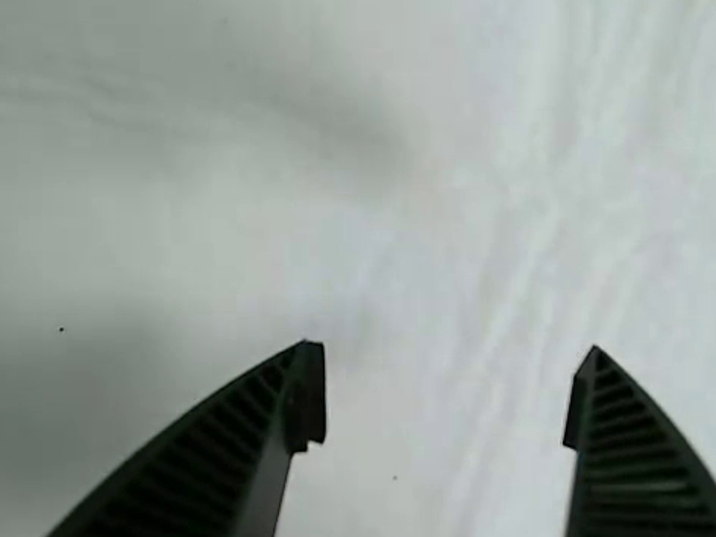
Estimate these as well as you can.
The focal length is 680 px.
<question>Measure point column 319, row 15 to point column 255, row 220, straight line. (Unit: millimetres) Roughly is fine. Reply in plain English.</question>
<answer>I'd say 48 millimetres.</answer>
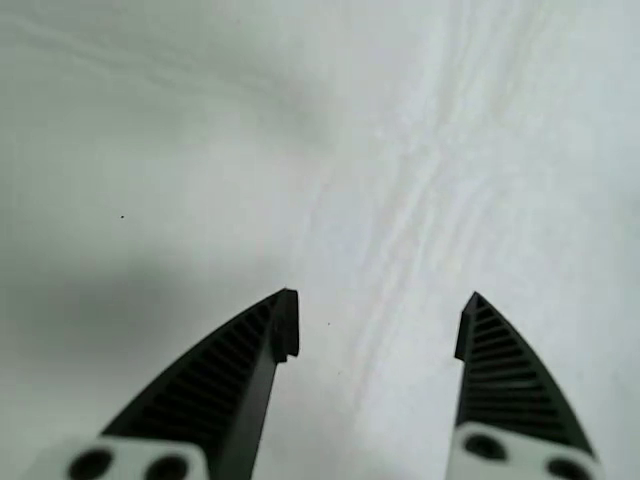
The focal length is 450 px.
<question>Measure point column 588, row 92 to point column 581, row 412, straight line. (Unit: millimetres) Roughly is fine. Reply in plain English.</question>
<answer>I'd say 148 millimetres.</answer>
